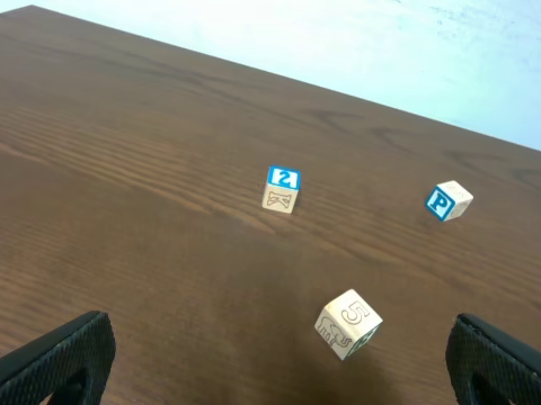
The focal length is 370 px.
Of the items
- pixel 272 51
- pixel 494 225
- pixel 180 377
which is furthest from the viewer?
pixel 272 51

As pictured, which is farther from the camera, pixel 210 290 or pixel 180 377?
pixel 210 290

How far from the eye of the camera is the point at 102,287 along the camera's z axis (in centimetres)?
25.6

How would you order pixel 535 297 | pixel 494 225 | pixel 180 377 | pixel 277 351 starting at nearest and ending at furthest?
pixel 180 377
pixel 277 351
pixel 535 297
pixel 494 225

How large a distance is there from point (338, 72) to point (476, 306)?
420 millimetres

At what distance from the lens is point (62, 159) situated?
1.137 ft

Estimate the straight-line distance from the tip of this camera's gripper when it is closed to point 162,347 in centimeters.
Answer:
16.5

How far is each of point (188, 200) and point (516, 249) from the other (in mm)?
338

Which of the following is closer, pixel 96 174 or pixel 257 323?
pixel 257 323

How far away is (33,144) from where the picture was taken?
1.160 feet

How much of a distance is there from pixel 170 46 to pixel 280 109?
234mm

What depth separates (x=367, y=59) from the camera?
571mm

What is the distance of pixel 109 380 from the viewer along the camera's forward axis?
0.697ft

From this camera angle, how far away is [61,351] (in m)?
0.075

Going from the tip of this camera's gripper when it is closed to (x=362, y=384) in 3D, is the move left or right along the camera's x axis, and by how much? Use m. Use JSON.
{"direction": "right", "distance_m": 0.059}

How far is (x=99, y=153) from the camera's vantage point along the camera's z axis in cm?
36.3

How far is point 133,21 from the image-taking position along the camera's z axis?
24.10 inches

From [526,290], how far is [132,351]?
34.0cm

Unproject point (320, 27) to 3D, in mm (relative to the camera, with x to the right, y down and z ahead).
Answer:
(77, -269, 558)

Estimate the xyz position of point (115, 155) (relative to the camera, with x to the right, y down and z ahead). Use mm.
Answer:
(-153, -46, 365)

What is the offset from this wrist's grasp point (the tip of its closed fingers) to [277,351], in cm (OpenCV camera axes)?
(0.4, 6.6, 15.0)

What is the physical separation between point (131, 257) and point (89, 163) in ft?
0.405

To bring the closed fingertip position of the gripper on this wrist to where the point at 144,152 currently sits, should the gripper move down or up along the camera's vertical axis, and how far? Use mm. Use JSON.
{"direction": "up", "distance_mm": 85}

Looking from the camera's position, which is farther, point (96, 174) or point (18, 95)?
point (18, 95)

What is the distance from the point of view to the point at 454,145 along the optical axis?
0.523 m

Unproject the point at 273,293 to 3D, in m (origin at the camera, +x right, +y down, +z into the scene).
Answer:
(0.002, 0.069, 0.279)

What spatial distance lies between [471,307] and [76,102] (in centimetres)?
45.8
